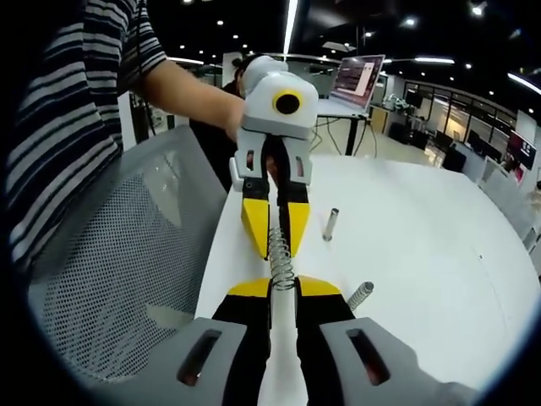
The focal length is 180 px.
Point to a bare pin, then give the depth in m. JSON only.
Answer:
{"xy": [330, 225], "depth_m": 0.258}

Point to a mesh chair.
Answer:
[127,254]

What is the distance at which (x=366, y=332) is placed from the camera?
0.045 metres

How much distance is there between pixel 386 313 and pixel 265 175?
229mm

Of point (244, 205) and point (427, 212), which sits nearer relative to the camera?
point (244, 205)

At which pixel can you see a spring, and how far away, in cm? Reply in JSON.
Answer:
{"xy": [360, 295], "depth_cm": 15.9}

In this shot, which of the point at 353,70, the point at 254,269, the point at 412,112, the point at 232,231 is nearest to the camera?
the point at 254,269

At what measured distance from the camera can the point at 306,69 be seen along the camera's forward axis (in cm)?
415.2

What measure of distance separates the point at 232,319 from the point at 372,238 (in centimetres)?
28.5

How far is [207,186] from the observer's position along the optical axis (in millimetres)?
324

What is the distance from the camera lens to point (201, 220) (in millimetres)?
287

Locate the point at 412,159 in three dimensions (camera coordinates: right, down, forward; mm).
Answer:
(2840, -864, 2898)

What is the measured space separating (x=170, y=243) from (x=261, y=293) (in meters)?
0.190

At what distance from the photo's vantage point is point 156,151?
22.2 cm

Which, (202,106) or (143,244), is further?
(202,106)

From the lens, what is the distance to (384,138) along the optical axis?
3839 mm

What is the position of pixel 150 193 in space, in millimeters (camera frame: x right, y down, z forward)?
(-176, -10, 202)

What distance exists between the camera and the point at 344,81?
24.85 inches

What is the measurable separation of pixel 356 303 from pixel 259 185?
0.171 metres

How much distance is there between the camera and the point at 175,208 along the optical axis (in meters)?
0.240
